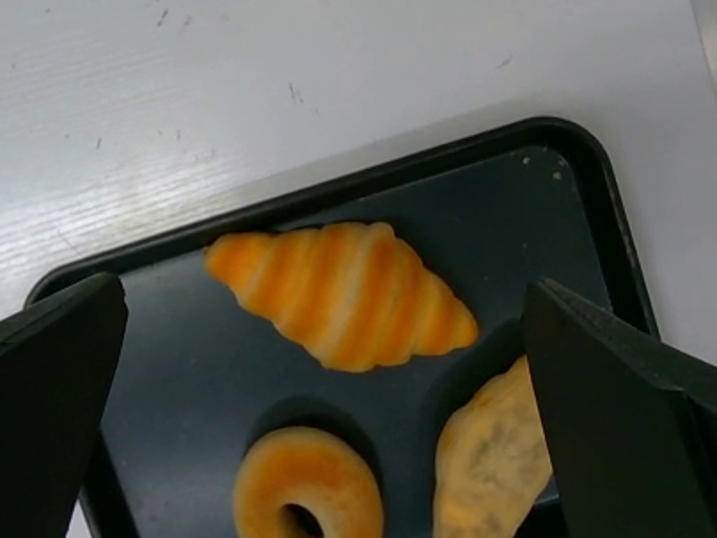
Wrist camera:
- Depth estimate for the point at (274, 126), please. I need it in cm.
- 39.6 cm.
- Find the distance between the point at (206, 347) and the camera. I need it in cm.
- 41.6 cm.
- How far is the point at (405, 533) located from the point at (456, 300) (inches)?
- 5.9 in.
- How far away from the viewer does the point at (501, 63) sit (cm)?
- 39.1 cm.
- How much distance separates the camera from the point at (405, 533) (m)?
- 0.435 m.
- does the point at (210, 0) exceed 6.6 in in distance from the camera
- Yes.
